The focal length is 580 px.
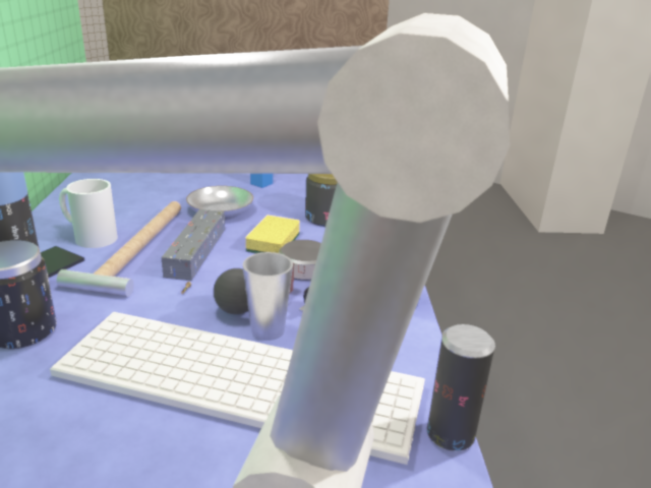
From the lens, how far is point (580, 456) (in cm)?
142.2

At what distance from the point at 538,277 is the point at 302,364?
1.990 metres

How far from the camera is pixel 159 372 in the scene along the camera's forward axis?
0.698 metres

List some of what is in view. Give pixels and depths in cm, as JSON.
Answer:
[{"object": "can", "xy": [460, 386], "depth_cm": 58.5}, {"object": "ball", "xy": [231, 292], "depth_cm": 80.3}, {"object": "box", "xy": [193, 245], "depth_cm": 94.5}, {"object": "hammer", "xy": [118, 261], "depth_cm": 92.1}]

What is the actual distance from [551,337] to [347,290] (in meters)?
1.692

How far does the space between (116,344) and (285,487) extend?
40.4cm

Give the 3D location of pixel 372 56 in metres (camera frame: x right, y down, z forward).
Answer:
(0.022, -0.088, 0.274)

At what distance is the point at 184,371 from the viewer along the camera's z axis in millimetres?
701

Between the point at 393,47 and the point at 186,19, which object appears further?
the point at 186,19

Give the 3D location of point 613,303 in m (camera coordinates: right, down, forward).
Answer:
(1.017, 0.210, 2.063)

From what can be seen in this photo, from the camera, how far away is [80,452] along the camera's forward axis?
60.6 centimetres

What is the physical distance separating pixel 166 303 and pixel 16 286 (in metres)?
0.208

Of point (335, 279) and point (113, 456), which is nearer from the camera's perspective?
point (335, 279)

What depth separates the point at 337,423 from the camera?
403 mm

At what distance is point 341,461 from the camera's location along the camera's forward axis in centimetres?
42.8

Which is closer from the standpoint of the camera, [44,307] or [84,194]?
[44,307]

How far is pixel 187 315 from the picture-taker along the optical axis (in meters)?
0.835

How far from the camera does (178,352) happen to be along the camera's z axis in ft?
2.406
